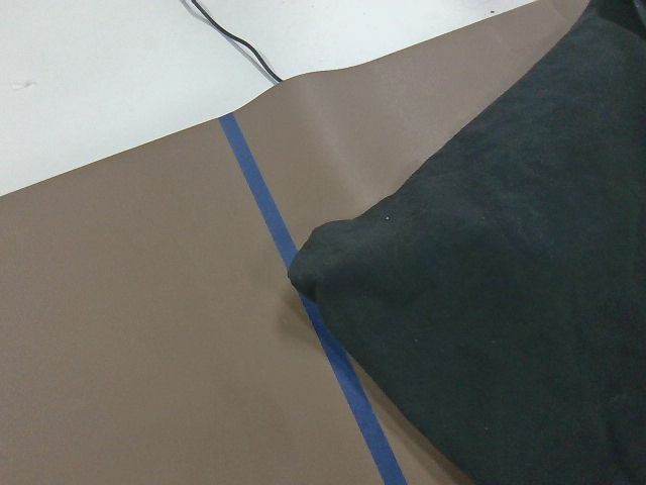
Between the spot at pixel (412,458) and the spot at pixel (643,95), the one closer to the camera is the spot at pixel (412,458).
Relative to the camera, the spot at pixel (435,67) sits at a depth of 325 mm.
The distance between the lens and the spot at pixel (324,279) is 242 mm.
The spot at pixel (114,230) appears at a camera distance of 279 mm.
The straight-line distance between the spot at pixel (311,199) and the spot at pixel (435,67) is 133 mm.
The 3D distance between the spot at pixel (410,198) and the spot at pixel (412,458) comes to 139 mm.
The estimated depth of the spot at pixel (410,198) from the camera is 273 mm.
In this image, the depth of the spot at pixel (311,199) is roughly 286 mm.
